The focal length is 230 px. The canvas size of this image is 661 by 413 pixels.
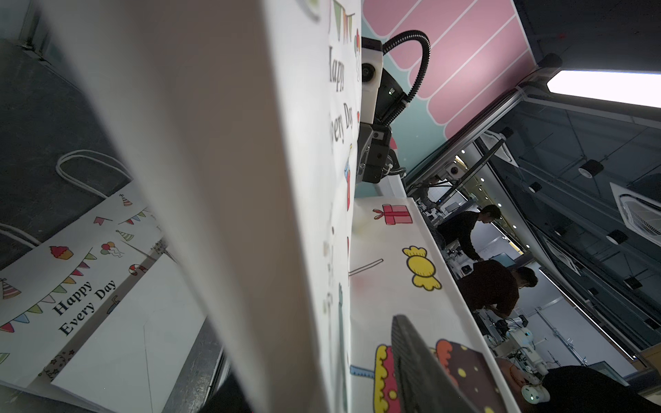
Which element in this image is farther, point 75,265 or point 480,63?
point 480,63

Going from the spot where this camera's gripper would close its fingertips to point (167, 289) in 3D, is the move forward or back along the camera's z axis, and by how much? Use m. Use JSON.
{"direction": "forward", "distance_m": 0.330}

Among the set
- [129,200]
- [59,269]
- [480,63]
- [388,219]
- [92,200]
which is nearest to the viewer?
[388,219]

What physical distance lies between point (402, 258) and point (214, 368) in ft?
1.460

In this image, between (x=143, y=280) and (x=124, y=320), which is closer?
(x=124, y=320)

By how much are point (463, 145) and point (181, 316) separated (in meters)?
0.860

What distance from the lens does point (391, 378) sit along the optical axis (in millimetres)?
119

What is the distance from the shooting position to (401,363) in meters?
0.083

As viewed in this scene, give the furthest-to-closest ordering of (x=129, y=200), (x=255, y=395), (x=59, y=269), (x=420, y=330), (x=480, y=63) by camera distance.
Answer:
(x=480, y=63) > (x=129, y=200) > (x=59, y=269) > (x=420, y=330) > (x=255, y=395)

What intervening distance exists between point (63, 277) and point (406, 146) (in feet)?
2.710

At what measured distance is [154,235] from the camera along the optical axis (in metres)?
0.481

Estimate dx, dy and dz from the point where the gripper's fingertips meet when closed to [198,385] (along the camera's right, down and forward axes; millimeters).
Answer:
(-230, 245, 297)

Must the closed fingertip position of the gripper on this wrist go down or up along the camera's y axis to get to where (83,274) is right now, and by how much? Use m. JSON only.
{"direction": "down", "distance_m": 0.060}

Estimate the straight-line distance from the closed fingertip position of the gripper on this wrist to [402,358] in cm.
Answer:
2.8

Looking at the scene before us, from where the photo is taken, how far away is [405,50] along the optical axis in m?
0.639

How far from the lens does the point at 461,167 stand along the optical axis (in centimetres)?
75.5

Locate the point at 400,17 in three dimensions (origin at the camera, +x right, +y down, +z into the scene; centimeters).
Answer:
(17.3, -44.9, 60.4)

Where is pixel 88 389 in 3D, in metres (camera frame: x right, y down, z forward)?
(-0.308, 0.222, 0.290)

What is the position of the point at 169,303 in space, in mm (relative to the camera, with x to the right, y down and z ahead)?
(-297, 175, 418)

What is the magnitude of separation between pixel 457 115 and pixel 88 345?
0.942 meters

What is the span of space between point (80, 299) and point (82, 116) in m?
0.434

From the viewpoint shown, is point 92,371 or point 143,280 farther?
point 143,280

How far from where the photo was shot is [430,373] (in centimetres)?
6.8

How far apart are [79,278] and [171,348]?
0.175 m

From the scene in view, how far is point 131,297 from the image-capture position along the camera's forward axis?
1.217 feet

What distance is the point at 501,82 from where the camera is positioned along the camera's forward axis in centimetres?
69.6

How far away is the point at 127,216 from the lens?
464mm
